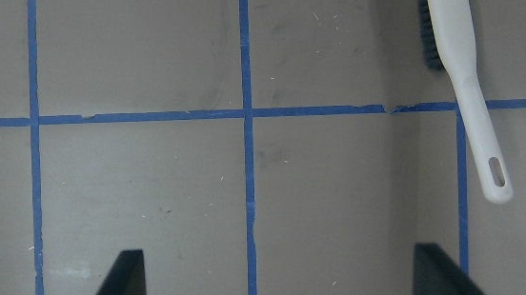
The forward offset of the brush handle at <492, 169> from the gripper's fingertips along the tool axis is 9.9 inches.
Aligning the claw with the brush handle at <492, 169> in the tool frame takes 8.6 inches to the right and 1.4 inches down.
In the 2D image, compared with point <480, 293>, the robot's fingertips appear higher.
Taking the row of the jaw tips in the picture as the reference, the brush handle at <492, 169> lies above it.
